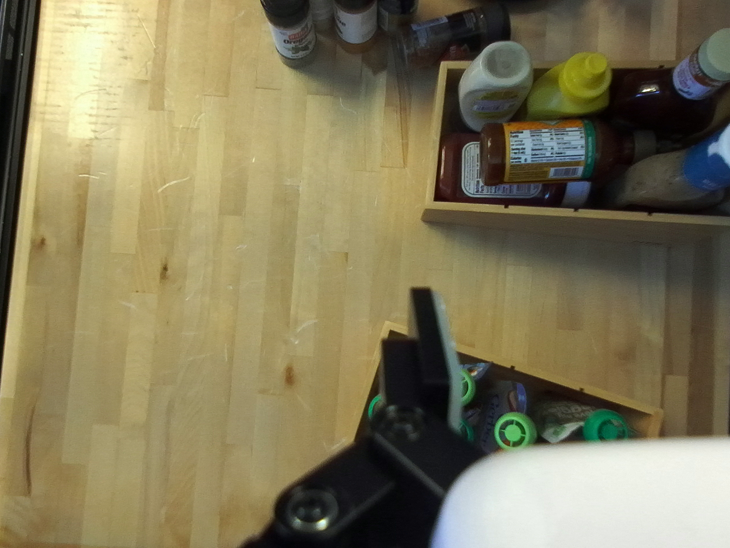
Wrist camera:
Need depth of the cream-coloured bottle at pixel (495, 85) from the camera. Roughly 50.4 cm.
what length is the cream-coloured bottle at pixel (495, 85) About 9.0 cm.
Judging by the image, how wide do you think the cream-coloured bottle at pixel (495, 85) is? Somewhere near 5.7 cm.
